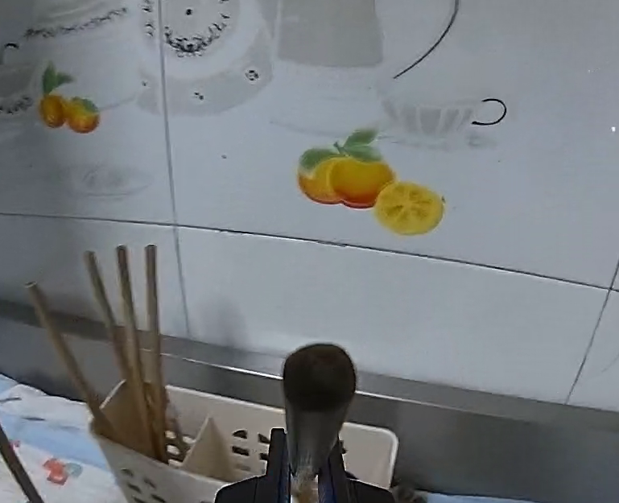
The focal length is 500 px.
[request] Which would the camera see as farther away: pixel column 419, row 305 or pixel column 32, row 224?
[reply] pixel column 32, row 224
[request] From the camera's viewpoint, is pixel column 250, row 263 closer in than pixel column 435, row 201? True or false?
[reply] False.
[request] Estimate, in the real 3D scene, the distance from pixel column 422, row 298 to pixel column 220, row 450. I need it in meters. Just the number.
[reply] 0.185
[request] Can you estimate how far pixel column 250, row 263 is from pixel column 435, row 201? I need it in meters. Just the number.
[reply] 0.148
[request] Under 0.6 m from the camera, pixel column 422, row 298? True or false?
[reply] True.
[request] How far from the camera would you say pixel column 365, row 279 is? I need it in meters. Just the number.
[reply] 0.361
